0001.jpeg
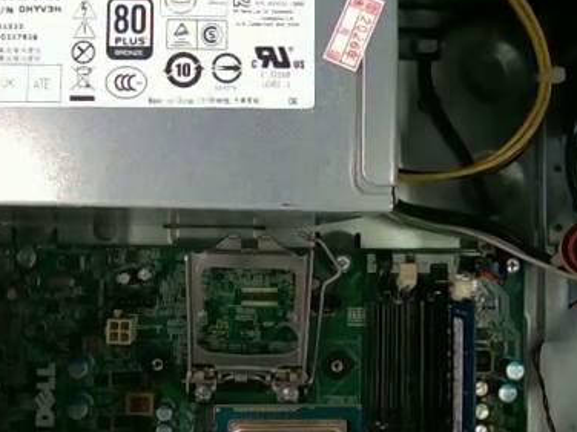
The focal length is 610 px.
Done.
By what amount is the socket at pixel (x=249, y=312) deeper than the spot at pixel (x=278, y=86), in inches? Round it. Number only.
5

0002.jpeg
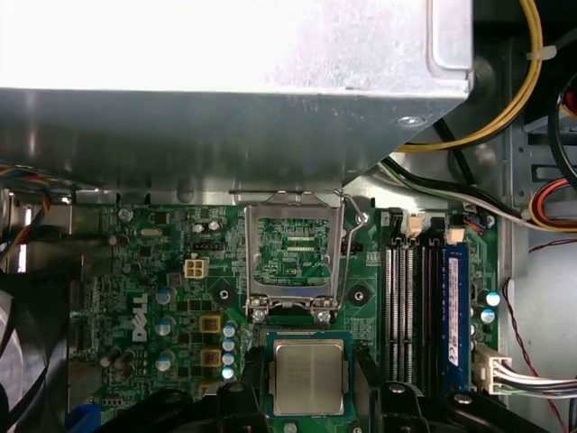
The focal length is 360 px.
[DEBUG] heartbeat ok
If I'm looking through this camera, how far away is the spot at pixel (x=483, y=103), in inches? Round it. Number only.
9

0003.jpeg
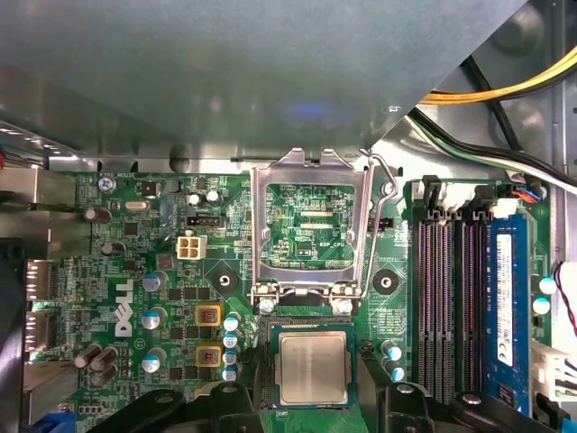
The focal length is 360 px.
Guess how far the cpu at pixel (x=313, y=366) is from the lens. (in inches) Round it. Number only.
6

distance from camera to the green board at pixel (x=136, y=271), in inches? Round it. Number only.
7

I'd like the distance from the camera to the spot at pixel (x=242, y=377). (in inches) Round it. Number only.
5

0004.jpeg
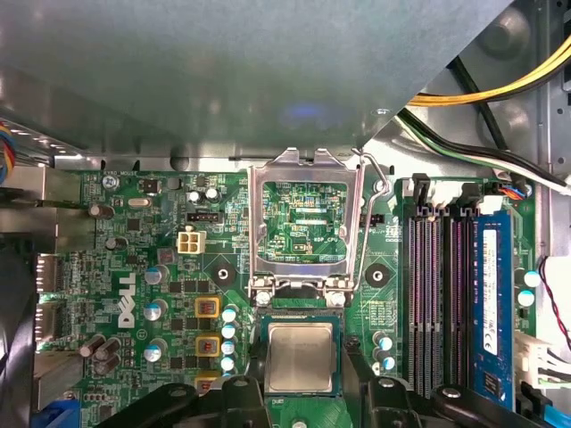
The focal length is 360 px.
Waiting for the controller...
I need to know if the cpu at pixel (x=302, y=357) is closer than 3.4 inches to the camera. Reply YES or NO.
NO

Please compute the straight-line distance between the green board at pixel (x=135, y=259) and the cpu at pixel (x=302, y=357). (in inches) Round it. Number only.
4

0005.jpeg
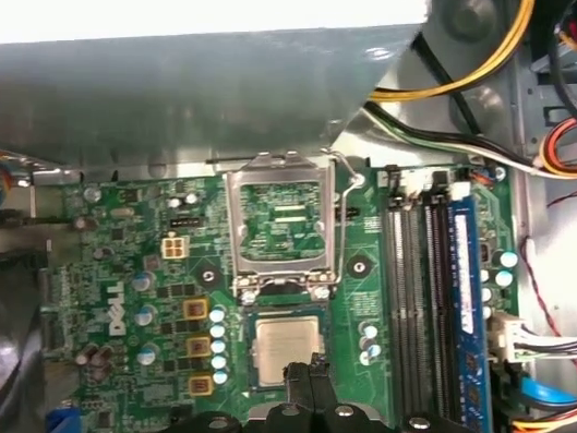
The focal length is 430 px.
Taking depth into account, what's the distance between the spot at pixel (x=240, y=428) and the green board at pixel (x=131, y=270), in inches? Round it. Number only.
5

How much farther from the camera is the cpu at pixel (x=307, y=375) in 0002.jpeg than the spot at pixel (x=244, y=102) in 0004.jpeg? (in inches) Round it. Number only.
2

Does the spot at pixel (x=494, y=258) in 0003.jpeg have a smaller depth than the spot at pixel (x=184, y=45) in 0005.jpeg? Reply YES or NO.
NO

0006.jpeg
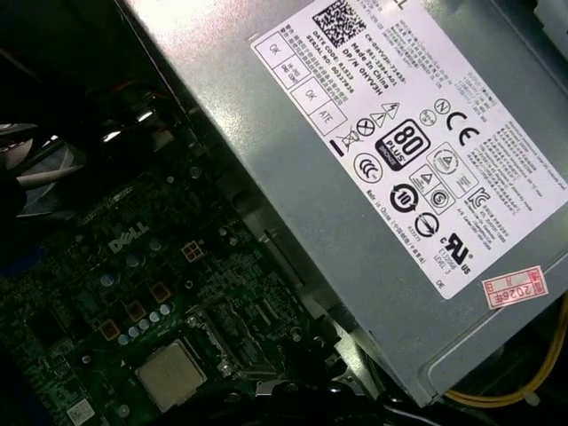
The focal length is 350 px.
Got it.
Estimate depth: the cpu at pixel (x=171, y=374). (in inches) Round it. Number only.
8

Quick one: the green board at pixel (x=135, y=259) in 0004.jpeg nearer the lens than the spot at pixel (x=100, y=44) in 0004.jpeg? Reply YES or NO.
NO

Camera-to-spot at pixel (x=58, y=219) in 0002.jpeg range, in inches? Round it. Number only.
7

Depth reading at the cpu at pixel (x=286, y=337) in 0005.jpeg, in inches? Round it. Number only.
8

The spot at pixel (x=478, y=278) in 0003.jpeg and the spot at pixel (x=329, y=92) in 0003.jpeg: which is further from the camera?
spot at pixel (x=478, y=278) in 0003.jpeg

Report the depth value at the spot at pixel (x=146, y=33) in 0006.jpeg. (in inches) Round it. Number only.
3

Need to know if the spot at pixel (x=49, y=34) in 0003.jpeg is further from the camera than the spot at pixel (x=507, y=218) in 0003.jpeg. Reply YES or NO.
NO

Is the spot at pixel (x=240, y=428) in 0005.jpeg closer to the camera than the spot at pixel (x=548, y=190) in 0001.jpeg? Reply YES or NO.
YES

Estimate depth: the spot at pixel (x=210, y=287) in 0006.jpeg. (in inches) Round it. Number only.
9

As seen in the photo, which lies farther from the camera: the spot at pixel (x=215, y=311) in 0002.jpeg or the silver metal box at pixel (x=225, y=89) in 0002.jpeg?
spot at pixel (x=215, y=311) in 0002.jpeg

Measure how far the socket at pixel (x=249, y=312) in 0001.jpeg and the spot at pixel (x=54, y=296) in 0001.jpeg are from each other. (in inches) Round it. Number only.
3

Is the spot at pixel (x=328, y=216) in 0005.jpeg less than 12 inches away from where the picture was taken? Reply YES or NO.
YES

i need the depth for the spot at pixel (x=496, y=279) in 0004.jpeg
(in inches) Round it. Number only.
6

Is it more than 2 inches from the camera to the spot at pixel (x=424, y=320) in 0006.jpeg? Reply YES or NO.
YES

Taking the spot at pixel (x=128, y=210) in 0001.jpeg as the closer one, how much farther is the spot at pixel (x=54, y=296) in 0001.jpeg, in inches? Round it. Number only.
5

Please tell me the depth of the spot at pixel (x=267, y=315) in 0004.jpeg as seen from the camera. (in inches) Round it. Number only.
7

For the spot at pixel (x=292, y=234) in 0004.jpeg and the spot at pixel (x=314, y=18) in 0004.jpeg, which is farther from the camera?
spot at pixel (x=292, y=234) in 0004.jpeg

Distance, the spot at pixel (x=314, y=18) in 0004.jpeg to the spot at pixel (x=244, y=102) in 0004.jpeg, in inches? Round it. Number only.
2

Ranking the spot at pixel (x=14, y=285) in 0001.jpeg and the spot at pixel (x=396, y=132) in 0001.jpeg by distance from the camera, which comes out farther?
spot at pixel (x=14, y=285) in 0001.jpeg

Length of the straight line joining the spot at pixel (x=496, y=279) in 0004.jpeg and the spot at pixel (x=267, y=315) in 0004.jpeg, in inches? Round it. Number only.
4

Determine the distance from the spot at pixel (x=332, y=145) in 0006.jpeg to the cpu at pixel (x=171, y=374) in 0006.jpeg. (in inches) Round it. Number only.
7

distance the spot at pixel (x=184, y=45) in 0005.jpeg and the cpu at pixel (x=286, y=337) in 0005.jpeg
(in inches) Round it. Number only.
6

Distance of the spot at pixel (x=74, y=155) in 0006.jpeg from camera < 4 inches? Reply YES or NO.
NO

